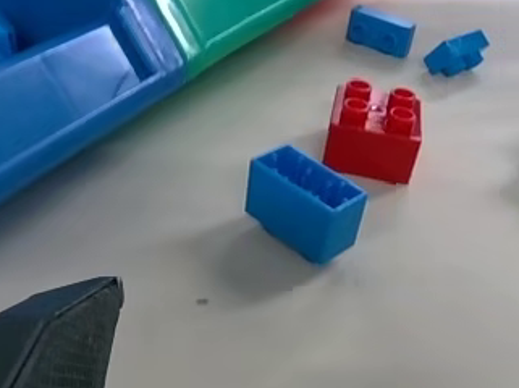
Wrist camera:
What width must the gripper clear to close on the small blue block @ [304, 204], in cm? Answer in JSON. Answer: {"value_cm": 2.4}
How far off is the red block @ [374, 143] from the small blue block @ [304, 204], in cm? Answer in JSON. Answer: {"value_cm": 5.1}
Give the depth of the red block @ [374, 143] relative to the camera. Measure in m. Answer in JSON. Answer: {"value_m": 0.211}
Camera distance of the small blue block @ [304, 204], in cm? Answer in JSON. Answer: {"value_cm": 17.2}
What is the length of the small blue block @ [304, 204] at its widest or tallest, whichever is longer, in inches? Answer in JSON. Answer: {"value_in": 1.4}
